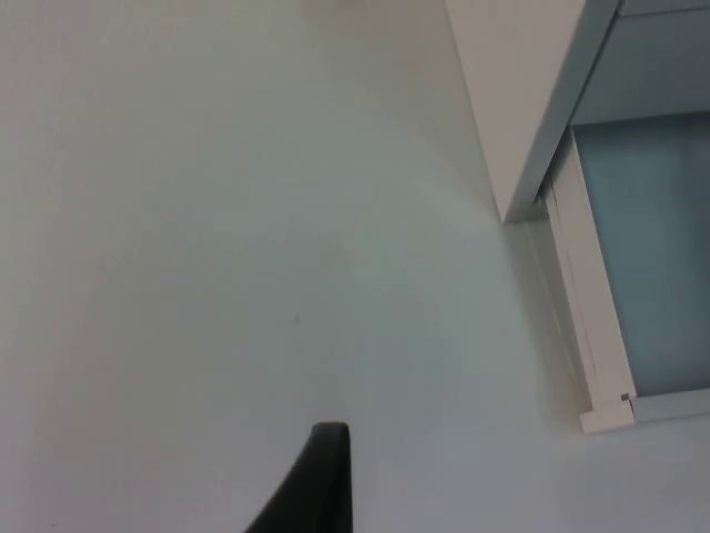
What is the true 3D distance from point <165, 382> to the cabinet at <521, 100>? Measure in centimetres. Estimated: 26.5 centimetres.
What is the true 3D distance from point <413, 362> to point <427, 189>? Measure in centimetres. Estimated: 12.7 centimetres.
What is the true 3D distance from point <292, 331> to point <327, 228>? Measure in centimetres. Estimated: 7.7 centimetres.
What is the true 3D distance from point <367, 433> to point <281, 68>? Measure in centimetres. Estimated: 28.6 centimetres.
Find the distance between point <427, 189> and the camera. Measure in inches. It's roughly 18.5 inches from the lens.
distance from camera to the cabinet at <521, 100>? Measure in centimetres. 38.4 centimetres from the camera.
